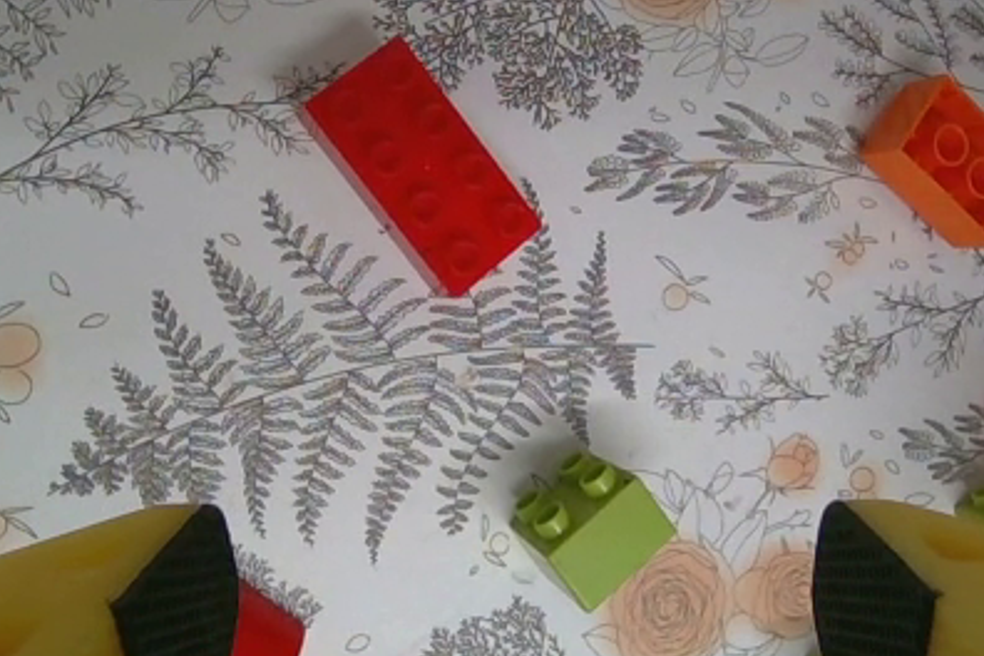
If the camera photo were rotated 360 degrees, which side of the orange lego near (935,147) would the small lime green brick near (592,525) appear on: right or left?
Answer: Left.
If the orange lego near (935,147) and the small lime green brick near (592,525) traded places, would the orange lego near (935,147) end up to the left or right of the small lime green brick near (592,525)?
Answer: Left.
